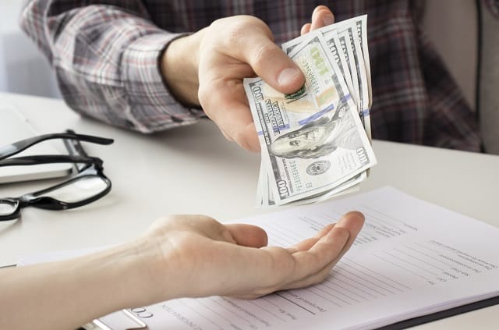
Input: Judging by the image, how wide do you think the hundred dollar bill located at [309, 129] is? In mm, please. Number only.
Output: 76
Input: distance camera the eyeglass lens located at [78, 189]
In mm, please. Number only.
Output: 797
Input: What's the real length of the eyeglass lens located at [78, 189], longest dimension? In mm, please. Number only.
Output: 56
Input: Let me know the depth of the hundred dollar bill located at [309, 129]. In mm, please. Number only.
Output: 745
